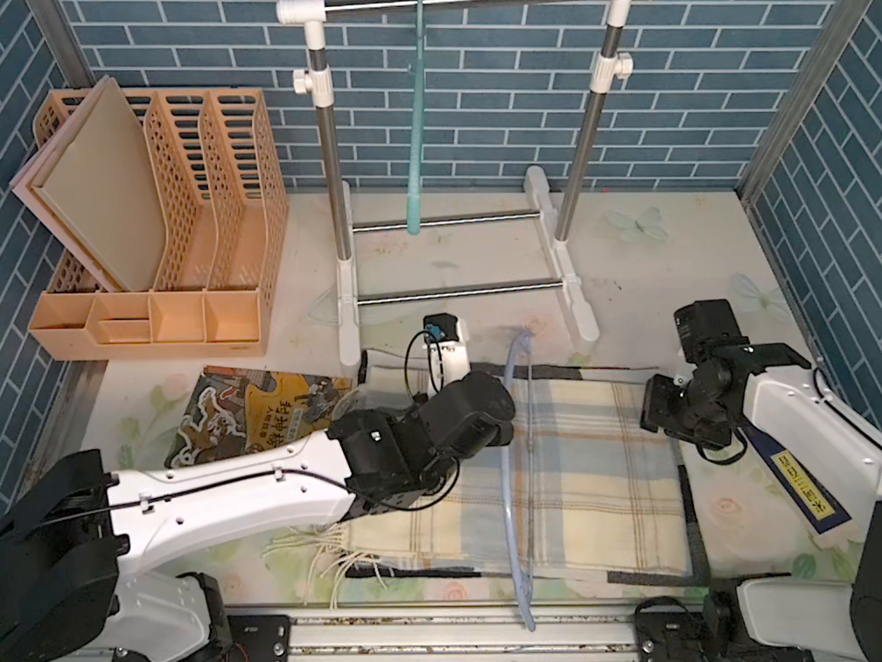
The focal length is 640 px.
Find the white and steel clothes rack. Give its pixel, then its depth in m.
(388, 258), 1.139 m
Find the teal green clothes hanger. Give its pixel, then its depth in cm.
(414, 212), 74.3 cm
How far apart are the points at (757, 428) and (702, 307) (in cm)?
15.5
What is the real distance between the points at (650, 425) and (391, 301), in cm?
44.8
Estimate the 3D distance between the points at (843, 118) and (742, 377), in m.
0.615
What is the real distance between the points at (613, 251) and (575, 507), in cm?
48.5
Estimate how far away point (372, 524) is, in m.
0.817
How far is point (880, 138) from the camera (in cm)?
92.0
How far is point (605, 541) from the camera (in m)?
0.806
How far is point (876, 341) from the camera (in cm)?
93.5
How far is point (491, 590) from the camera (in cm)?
79.8
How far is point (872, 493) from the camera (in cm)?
46.8
